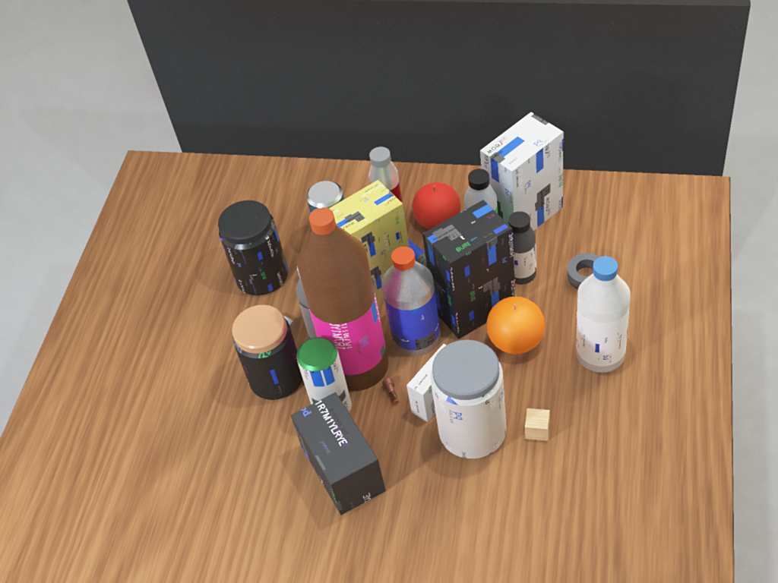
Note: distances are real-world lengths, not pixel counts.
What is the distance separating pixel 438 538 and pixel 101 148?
1.77 meters

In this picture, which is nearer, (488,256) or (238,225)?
(488,256)

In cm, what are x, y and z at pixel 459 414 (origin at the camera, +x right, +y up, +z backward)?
(8.6, -15.0, -137.3)

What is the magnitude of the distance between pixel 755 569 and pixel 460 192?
0.85 metres

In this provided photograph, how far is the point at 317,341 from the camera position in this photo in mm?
1441

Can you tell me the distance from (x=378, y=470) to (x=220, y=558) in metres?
0.23

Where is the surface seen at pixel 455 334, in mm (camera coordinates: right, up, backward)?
(94, -61, -1583)

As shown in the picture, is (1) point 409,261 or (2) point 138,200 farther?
(2) point 138,200

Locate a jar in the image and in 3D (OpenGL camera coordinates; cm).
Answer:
[267,351], at (-16.0, -7.9, -146.9)

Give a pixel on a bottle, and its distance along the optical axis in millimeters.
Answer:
(411,304), 1481 millimeters

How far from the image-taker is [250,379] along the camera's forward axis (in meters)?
1.53

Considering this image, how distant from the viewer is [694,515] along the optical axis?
137.6 cm

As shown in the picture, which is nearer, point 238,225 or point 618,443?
point 618,443

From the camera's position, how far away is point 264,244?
1.59m

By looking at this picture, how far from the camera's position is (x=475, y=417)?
137.9cm

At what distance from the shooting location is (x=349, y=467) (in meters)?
1.38

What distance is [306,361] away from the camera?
1.42m

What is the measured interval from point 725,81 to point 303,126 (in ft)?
2.44

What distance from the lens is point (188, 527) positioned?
1.45 meters
